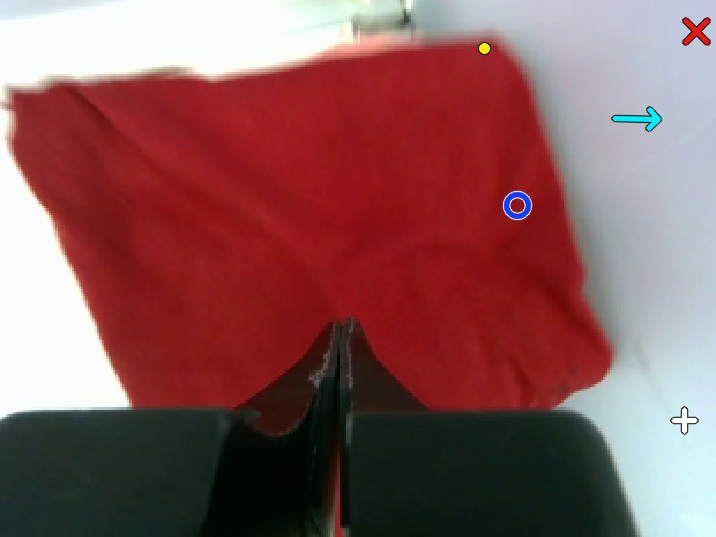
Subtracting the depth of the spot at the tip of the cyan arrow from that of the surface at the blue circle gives 5 cm.
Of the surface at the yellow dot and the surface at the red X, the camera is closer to the surface at the red X.
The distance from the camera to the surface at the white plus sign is 22 cm.
